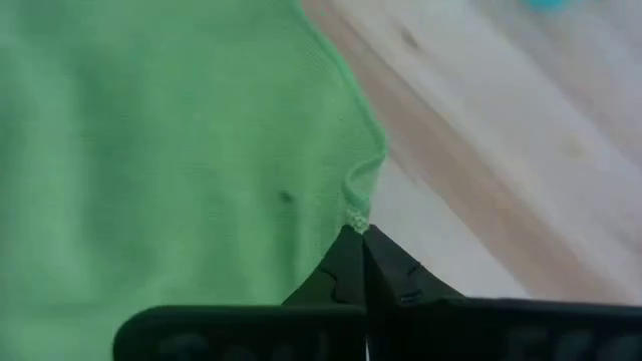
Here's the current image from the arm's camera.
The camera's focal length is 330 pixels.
Operator: If you measured straight from the spot at 23,137 to the spot at 29,60 with a ruler, what would you get? A rough figure will do. Don't use digits.
Robot: Forty-five millimetres.
Operator: Is the spot at 211,77 more in the foreground than the spot at 588,49?
Robot: Yes.
Operator: Find the distance between the spot at 7,217 and the camera. A rough figure will do. Don't use digits.
Robot: One hundred fifty-five millimetres.
Operator: How far back from the lens is the spot at 85,306? A rough figure will do. Don't use digits.
Robot: One hundred fifty-two millimetres.
Operator: From where this photo was taken, how far away is the spot at 29,60? A rough figure will do. Don't use digits.
Robot: One hundred seventy-four millimetres.
Operator: Depth reading at the spot at 61,67? A rough figure will do. Don't use digits.
Robot: One hundred seventy-six millimetres.
Operator: Estimate the real-world distance between the spot at 211,77 and the spot at 7,217. A rough figure will do. Don't use digits.
Robot: One hundred twenty millimetres.
